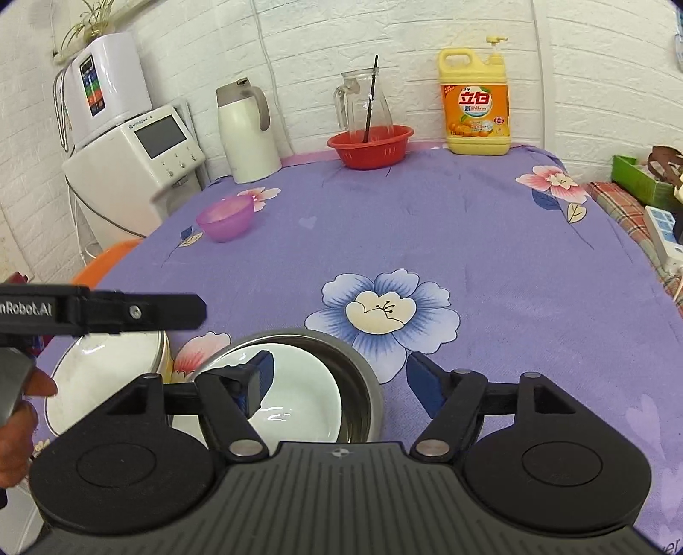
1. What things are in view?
A purple flowered tablecloth, white dishes, a steel bowl, a pink bowl, a red basin with a glass pitcher, a white kettle, a yellow bottle, white appliances and a black gripper are in view.
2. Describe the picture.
A black gripper faces a table with a purple floral cloth, with dishes up close and containers along a white brick wall at the back.
3. Which is nearer to the camera, would you say: the white kettle at [247, 132] or the pink bowl at [224, 220]?
The pink bowl.
4. what is distance between the white appliance at [136, 157] and the red basin at [369, 144]
570 mm.
5. Which is nearer in depth, the white appliance at [136, 157] or the yellow detergent bottle at [474, 102]?
The yellow detergent bottle.
6. Along the viewing direction, how far away is the steel bowl at [363, 384]?
174 mm.
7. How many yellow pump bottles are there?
There is one yellow pump bottle.
